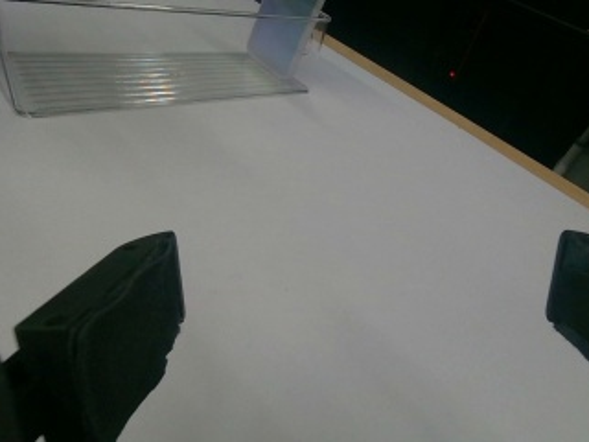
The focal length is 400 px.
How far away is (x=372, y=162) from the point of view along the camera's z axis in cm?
33.5

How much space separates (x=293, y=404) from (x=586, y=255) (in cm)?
13.1

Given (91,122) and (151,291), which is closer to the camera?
(151,291)

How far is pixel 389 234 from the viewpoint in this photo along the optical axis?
0.874 feet

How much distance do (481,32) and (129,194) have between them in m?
1.888

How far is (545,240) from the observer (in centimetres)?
30.6

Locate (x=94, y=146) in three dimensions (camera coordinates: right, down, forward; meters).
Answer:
(-0.126, -0.048, 0.266)

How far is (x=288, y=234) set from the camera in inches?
9.61

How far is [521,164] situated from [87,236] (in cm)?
45.6

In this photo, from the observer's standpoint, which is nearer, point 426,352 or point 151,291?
point 151,291

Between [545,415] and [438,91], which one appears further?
[438,91]

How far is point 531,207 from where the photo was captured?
0.341 meters

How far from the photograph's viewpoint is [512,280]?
0.849ft

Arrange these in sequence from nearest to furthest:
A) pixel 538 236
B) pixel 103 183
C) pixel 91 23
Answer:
pixel 103 183, pixel 538 236, pixel 91 23

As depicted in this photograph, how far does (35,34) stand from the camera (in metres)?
0.352

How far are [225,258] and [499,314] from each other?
16.6 cm

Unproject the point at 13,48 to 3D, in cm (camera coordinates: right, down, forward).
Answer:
(-21.4, -13.2, 32.4)

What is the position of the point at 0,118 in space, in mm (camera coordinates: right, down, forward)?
(-182, -64, 264)

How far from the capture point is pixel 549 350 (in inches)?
8.62

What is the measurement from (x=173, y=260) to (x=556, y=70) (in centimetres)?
177.7

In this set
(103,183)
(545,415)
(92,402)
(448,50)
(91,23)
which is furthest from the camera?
(448,50)

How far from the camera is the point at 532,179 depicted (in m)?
0.386

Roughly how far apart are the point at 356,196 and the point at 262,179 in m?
0.069
